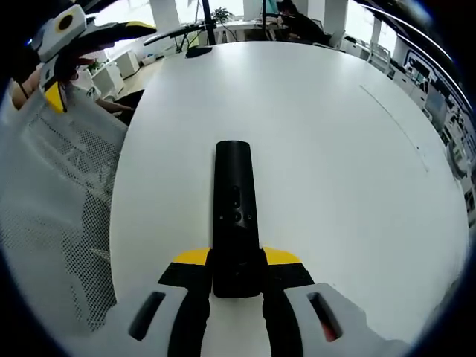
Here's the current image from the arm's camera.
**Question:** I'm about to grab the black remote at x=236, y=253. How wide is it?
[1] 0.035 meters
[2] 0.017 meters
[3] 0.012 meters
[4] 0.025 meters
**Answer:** [1]

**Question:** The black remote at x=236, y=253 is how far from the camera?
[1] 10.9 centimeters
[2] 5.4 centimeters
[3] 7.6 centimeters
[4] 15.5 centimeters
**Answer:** [1]

